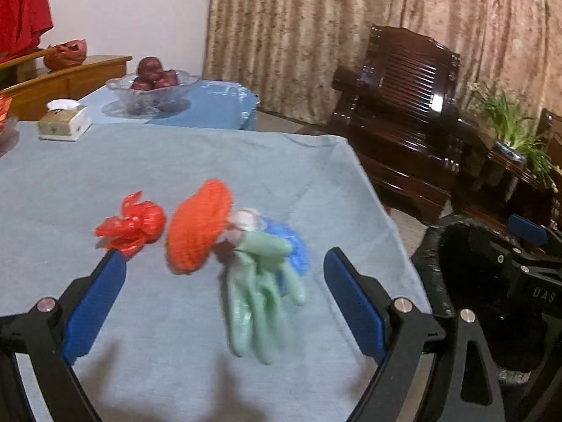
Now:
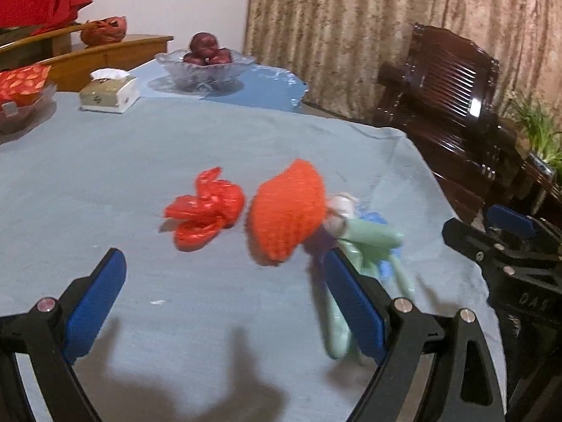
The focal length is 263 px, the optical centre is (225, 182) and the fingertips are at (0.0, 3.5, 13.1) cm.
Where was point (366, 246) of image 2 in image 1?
[259, 256]
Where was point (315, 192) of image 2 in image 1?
[221, 209]
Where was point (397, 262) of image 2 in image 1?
[289, 269]
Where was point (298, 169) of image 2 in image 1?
[208, 188]
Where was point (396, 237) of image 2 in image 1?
[285, 248]
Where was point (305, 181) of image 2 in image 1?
[214, 199]
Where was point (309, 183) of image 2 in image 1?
[217, 201]
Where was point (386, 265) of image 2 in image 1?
[282, 272]
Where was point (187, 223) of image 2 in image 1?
[117, 240]
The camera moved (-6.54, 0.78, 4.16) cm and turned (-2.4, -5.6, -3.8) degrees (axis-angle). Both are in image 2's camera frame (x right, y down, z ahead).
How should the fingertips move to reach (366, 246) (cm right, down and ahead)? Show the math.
Same point in image 1: (259, 256)
Lens distortion: too large to triangulate
Depth by eye: about 18.7 cm
Right of the camera: about 11.4 cm
Down from the camera: about 5.2 cm
From the fingertips = (right, down, depth) - fingertips = (11.4, 5.2, 18.7) - (0.0, 3.5, 13.1) = (11.4, 1.7, 5.6) cm
Between the fingers? no
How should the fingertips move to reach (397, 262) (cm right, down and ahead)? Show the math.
Same point in image 1: (289, 269)
Lens distortion: too large to triangulate
Depth by eye: about 17.1 cm
Right of the camera: about 13.8 cm
Down from the camera: about 6.4 cm
From the fingertips = (right, down, depth) - fingertips = (13.8, 6.4, 17.1) - (0.0, 3.5, 13.1) = (13.8, 2.9, 4.0) cm
Between the fingers? no
